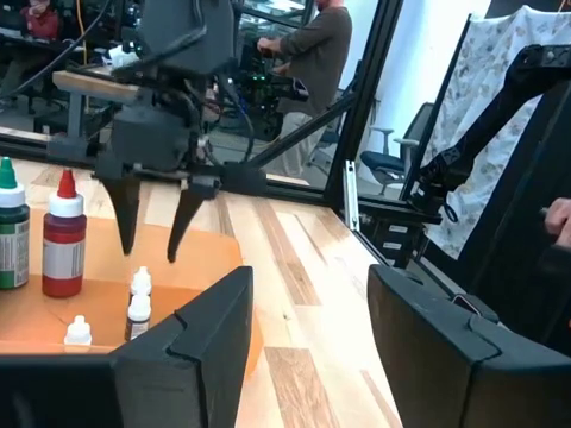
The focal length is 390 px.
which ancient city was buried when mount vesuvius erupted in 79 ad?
pompeii
Tell me the distance between the spot located at [226, 257] and the surface at [447, 90]. A rough figure will do.
Around 3.06 m, point to point.
depth of the surface at [308, 283]
A rough figure will do.
I'd estimate 0.50 m.
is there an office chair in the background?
yes, there is
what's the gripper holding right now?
nothing, it's empty
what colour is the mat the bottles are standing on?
the mat is orange.
